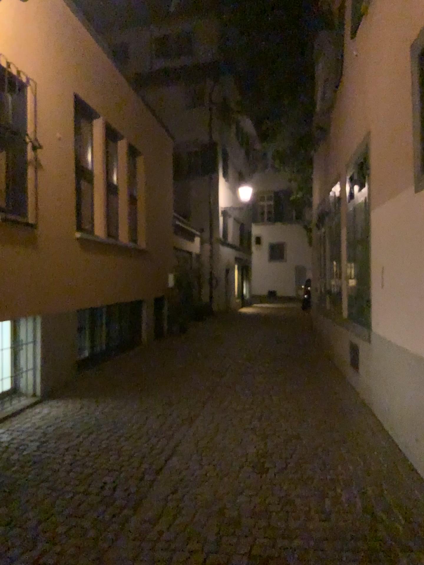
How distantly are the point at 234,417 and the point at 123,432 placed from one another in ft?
3.78

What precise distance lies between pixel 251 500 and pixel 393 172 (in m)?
2.94

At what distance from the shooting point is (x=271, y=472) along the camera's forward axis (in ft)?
11.8

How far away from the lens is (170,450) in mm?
4094

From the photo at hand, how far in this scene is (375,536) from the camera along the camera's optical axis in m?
2.70

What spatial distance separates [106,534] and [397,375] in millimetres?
2737

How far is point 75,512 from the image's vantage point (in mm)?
3076

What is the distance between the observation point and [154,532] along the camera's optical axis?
2844mm

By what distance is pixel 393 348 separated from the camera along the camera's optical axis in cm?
432

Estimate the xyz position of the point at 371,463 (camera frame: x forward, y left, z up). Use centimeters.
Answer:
(369, -124, -145)

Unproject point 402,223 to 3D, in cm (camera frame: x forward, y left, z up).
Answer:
(412, -166, 46)

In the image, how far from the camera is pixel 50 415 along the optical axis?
4.90m

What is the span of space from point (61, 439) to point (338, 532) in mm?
2572

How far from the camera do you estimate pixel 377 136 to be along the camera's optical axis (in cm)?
436

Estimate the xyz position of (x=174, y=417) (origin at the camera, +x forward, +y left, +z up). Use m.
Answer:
(4.98, 0.38, -1.48)

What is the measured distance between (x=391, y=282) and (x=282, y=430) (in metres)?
1.72

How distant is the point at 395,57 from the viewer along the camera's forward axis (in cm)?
394
